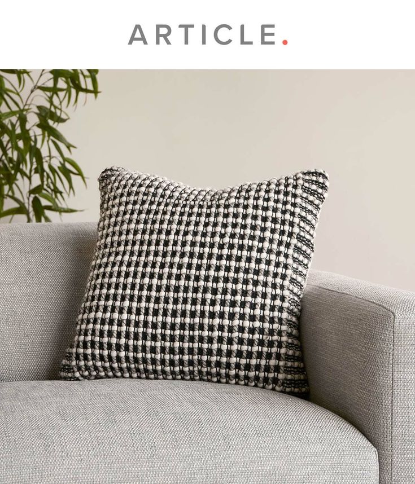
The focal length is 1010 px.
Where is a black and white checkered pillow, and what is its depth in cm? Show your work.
Pixel: (199, 280)
Edge pixels: (63, 361), (314, 231)
Size in pixels = √((314 - 63)² + (361 - 231)²) = 283 px
True size ≈ 57.0 cm
Depth = focal length · true size / size in pixels = 1010 · 57.0 / 283 = 203.4 cm
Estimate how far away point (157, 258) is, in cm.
206.3
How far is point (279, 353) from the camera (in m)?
2.014
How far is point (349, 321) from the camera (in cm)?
191.5
